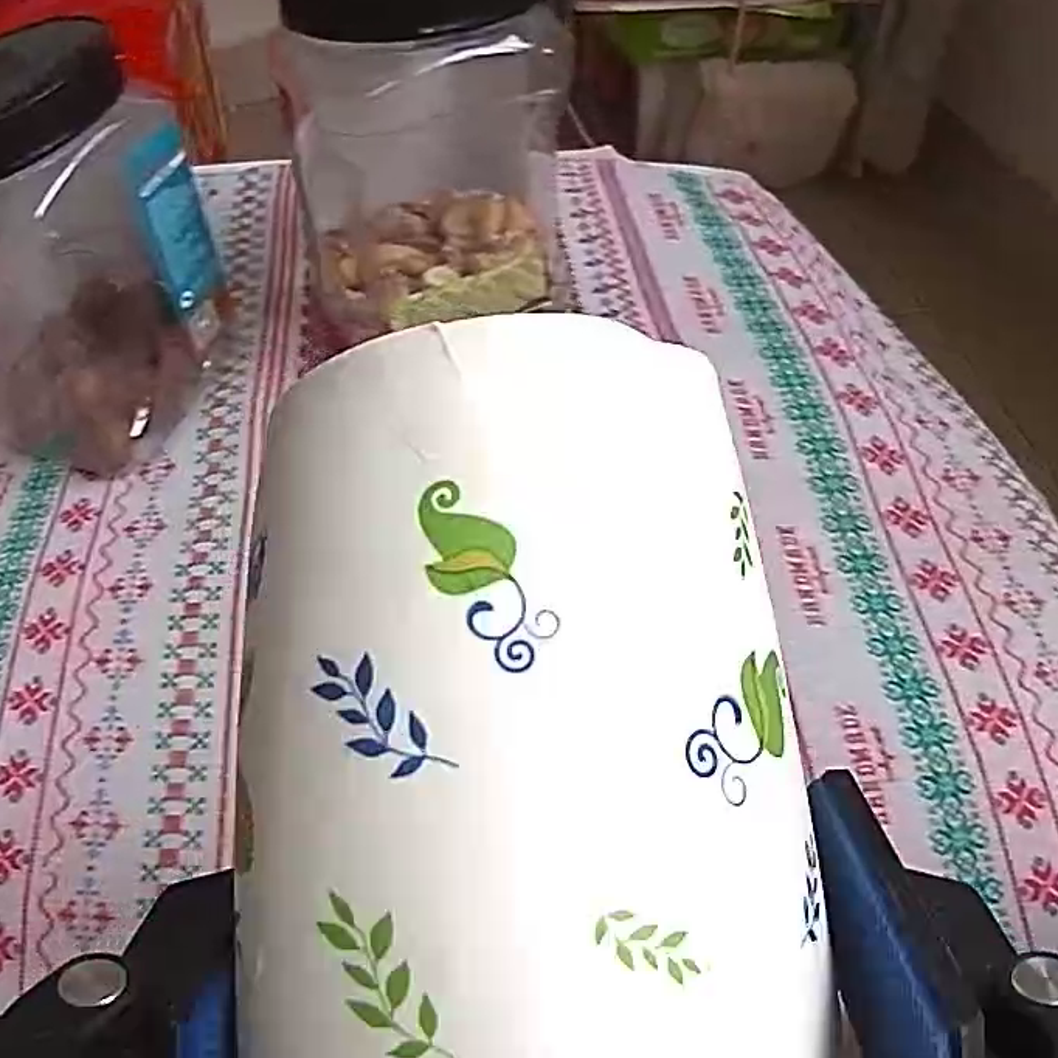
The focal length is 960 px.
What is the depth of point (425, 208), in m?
0.33
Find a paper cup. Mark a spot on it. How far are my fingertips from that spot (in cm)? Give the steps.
Where the fingertips would meet: pixel (571, 806), depth ≈ 13.1 cm
Paper cup: pixel (542, 1012), depth ≈ 7.3 cm
Forward = object depth - fingertip depth = 7.3 - 13.1 = -5.8 cm
Right of the fingertips ≈ -0.2 cm
Down from the fingertips ≈ 0.3 cm
Distance = sqrt(forward^2 + right^2 + down^2) = sqrt((-5.8)^2 + (-0.2)^2 + 0.3^2) = 5.8 cm
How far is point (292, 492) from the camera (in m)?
0.10
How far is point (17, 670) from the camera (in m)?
0.29
